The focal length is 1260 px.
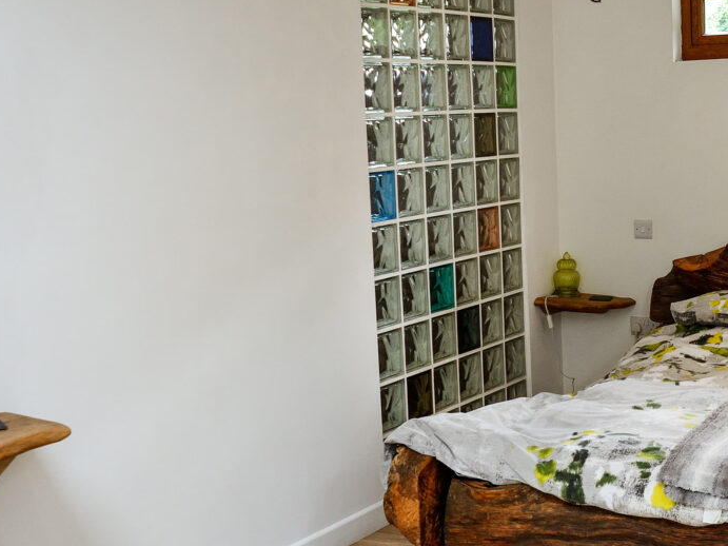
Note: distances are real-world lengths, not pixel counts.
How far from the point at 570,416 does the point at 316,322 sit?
3.11 ft

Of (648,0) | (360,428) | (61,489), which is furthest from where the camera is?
(648,0)

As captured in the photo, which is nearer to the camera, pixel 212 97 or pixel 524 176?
pixel 212 97

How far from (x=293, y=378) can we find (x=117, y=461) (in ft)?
2.54

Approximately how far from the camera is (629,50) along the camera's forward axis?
5.49 m

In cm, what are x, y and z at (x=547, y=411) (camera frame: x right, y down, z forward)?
(56, 43, 384)

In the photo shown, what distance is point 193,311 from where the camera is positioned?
378 centimetres

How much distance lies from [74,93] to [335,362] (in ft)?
4.50

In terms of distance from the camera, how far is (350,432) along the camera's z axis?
174 inches

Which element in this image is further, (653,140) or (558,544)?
(653,140)

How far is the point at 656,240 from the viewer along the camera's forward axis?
555cm

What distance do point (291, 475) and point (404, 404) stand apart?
0.67 m

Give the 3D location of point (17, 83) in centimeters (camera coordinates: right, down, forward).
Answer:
(-84, -46, 324)

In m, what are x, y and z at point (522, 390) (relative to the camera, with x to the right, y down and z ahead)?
(0.69, 0.52, 5.51)

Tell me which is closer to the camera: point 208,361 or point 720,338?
point 208,361

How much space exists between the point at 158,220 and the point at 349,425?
113 centimetres

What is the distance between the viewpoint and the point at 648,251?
5.58m

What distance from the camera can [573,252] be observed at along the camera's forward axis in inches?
227

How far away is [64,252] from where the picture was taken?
337 cm

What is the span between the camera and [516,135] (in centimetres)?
536

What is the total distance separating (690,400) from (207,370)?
4.94ft

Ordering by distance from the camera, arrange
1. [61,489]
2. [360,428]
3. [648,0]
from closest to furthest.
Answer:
[61,489]
[360,428]
[648,0]

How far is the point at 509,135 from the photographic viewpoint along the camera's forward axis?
17.4 feet
